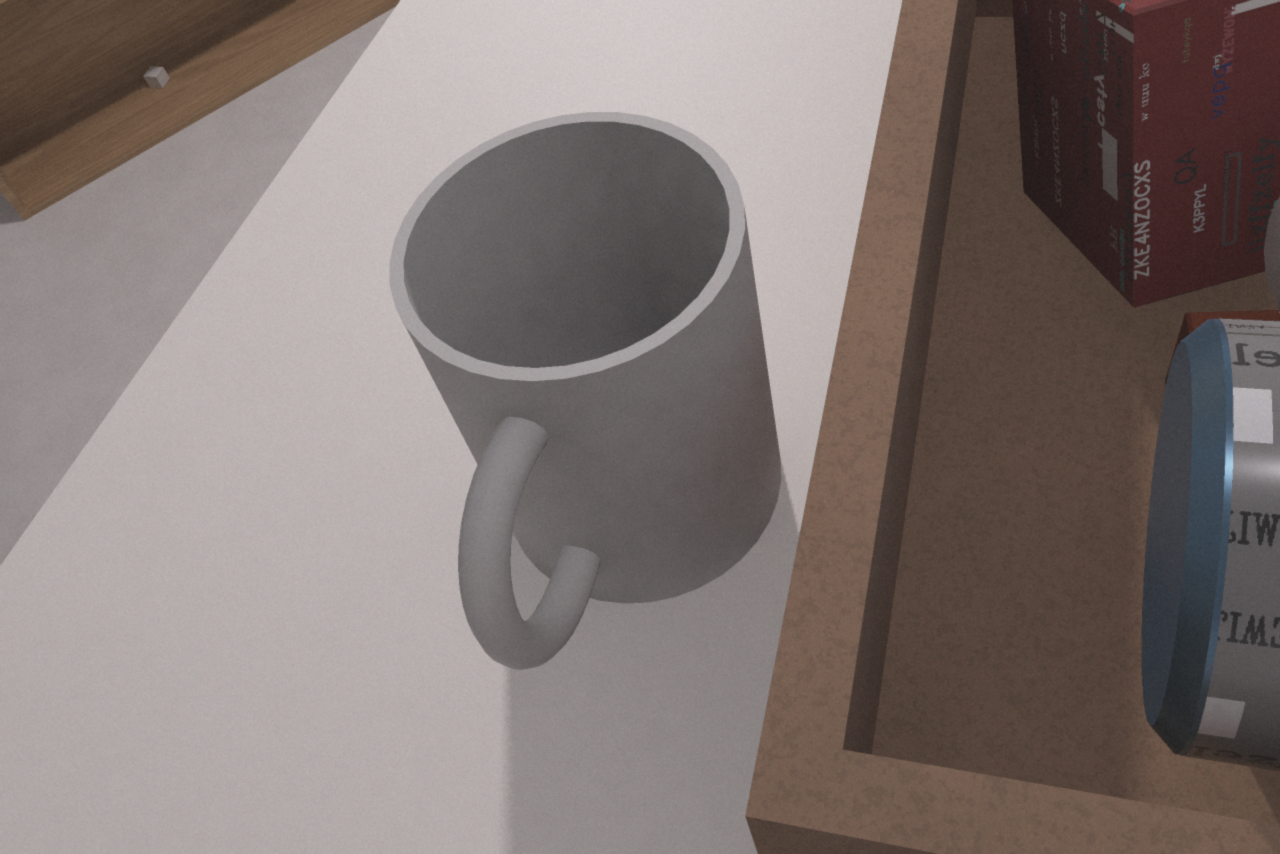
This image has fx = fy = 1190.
How long would a straight line from the mug at [615, 428] to point [795, 3] be? Answer in inches. No need to be exact. Spell it out.
Answer:
Nine inches
How far away does point [795, 3] sit from the point where this was shot? Answer in inches. No need to be exact. Spell it out.
Answer:
Sixteen inches
How far is point [667, 126] to point [582, 103]? Answer in inches. No need to be exact. Spell it out.
Answer:
Six inches
Looking at this photo, what's the depth of point [895, 61]? Answer in inches. No need to be exact. Spell it out.
Answer:
Eleven inches
From the camera's point of view, is point [13, 63] more than 95 inches away? (Y/N)
Answer:
N
Given the mug at [615, 428] and point [1194, 377], return the one closer to the camera.
Answer:
Point [1194, 377]
